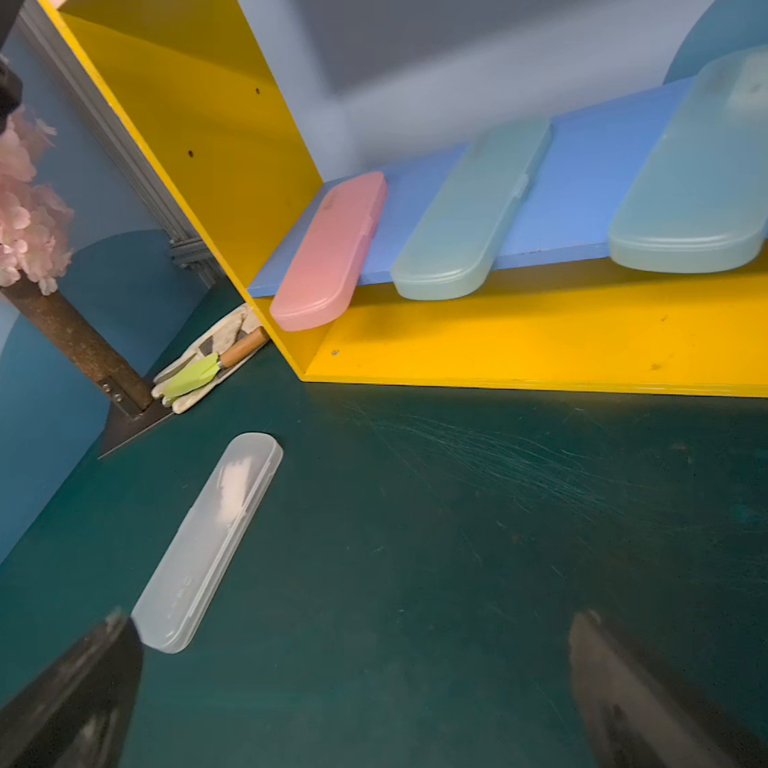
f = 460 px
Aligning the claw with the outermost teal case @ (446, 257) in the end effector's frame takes 7.0 cm right and 1.4 cm up.
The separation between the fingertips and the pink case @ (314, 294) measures 33.1 cm.
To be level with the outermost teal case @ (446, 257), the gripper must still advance 29.0 cm.
